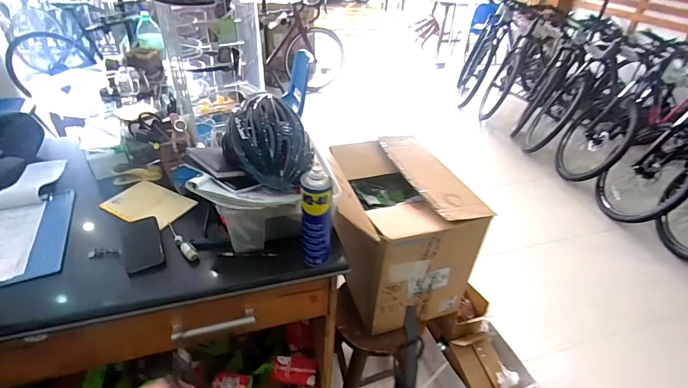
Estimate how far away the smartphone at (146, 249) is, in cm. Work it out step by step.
Edge pixels: (138, 220), (147, 270)
True span parallel to the image plane: about 12.0 cm
Span in pixels = sqrt((147 - 138)^2 + (270 - 220)^2) = 51 px
Focal length: about 370 px
Distance = focal length * true span / span in pixels = 370 * 12.0 / 51 = 87.1 cm
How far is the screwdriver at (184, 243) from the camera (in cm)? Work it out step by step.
Edge pixels: (168, 226), (199, 260)
True span parallel to the image plane: about 10.6 cm
Span in pixels = sqrt((199 - 168)^2 + (260 - 226)^2) = 46 px
Distance = focal length * true span / span in pixels = 370 * 10.6 / 46 = 85.3 cm
